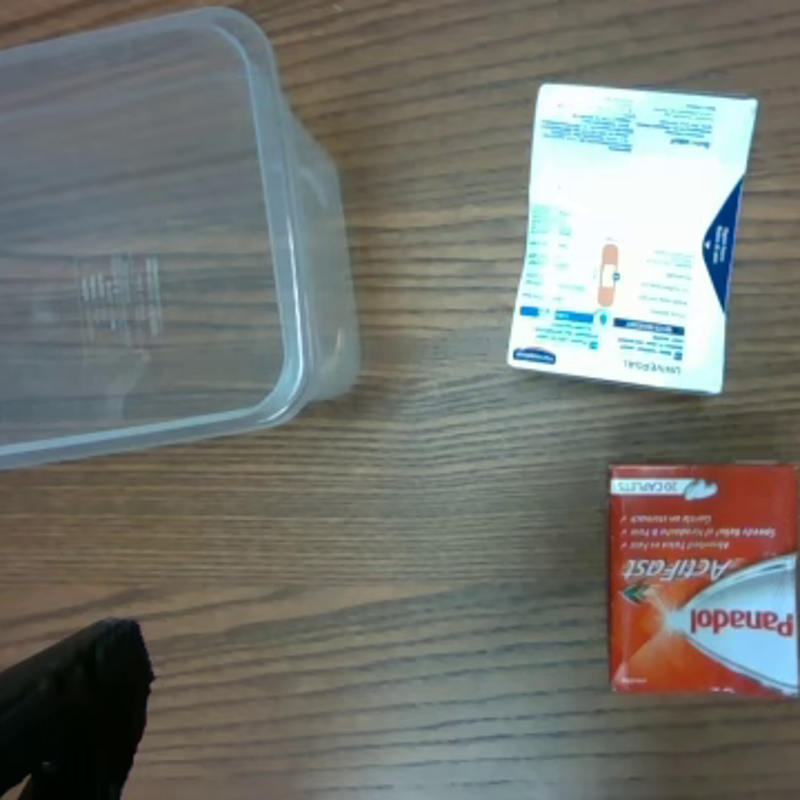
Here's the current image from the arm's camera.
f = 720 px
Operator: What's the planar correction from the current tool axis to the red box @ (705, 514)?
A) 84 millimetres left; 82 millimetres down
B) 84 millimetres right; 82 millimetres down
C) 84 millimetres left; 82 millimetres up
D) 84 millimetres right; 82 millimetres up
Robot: B
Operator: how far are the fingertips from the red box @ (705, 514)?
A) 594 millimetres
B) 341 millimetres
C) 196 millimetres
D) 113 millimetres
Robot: C
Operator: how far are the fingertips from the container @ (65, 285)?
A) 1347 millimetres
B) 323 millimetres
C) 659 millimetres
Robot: B
